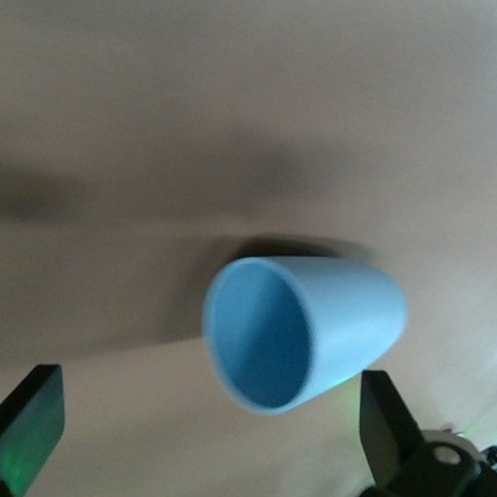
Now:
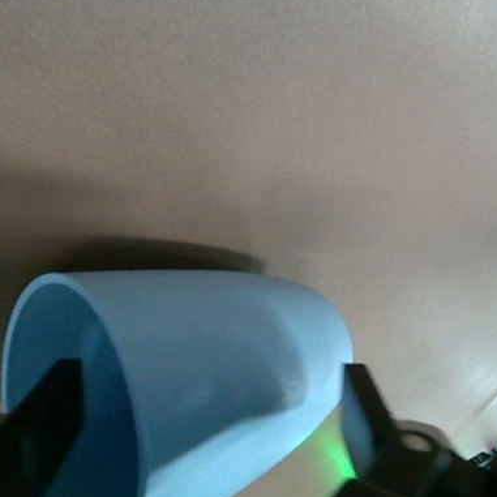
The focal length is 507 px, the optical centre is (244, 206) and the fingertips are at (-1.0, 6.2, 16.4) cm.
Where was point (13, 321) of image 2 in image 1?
[218, 285]
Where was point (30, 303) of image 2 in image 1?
[234, 274]
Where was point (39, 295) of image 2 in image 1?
[241, 270]
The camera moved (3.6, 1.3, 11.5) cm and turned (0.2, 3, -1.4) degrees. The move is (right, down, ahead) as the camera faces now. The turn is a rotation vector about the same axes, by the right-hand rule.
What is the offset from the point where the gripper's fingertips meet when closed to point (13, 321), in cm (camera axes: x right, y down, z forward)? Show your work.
Same point in image 1: (218, 285)
Lens distortion: small
Without the rotation = (218, 285) rotated by (-0.2, -3, 1.4) degrees = (189, 286)
Parallax in x = 189 − 13 = 176 px
Pixels from centre = 189 − 244 = -55 px
Depth = (focal length × move right − pixels from centre × move ahead) / parallax = (507 × 3.6 − (-55) × 11.5) / 176 = (1825.2 − (-632.5)) / 176 = 2457.7 / 176 = 14.0 cm
Right of the camera = (x − centre x) × depth / focal length = (13 − 244) × 14.0 / 507 = -6.4 cm
Down from the camera = (y − centre y) × depth / focal length = (321 − 206) × 14.0 / 507 = 3.2 cm
From the fingertips = (right, down, depth) − fingertips = (-6.4, 3.2, 14.0) − (-1.0, 6.2, 16.4) = (-5.4, -3.0, -2.4) cm
Between the fingers? no
